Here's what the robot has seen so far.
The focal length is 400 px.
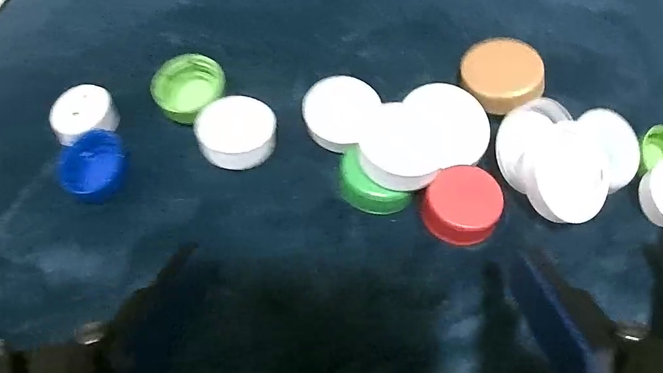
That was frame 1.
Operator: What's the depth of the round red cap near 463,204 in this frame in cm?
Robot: about 13.7 centimetres
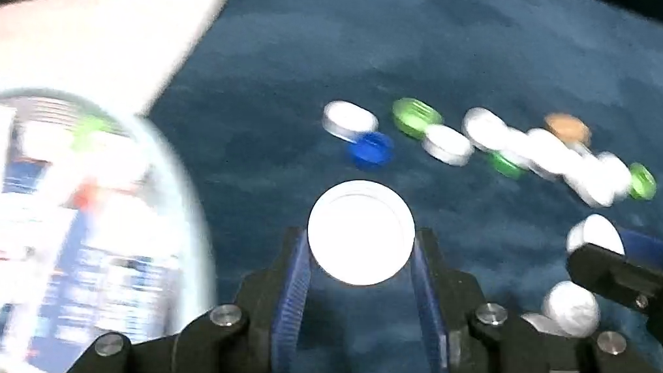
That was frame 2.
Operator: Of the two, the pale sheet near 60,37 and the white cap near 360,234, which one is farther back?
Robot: the pale sheet
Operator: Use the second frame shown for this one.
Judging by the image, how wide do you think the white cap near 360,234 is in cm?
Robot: about 3.3 centimetres
